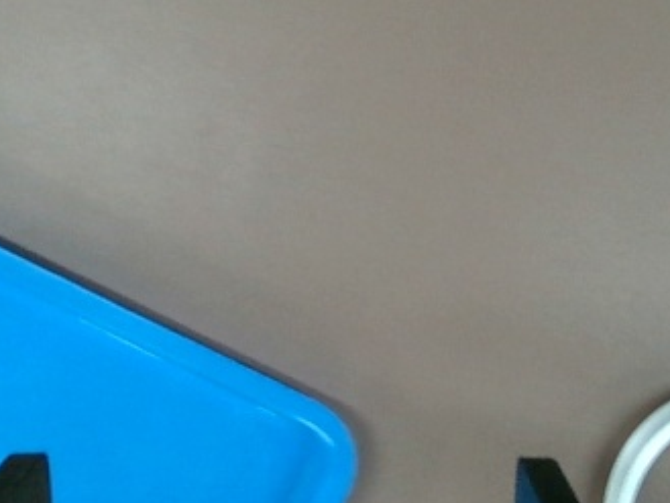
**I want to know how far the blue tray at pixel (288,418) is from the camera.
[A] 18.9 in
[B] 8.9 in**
A

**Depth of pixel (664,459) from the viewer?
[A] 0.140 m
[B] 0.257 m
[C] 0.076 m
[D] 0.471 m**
D

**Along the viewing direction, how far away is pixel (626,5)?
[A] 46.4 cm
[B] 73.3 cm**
A

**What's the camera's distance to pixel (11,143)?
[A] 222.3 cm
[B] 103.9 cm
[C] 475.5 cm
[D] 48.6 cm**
D

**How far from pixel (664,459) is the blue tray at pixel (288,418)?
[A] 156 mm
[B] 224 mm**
B

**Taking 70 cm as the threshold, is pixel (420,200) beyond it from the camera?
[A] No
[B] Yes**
A

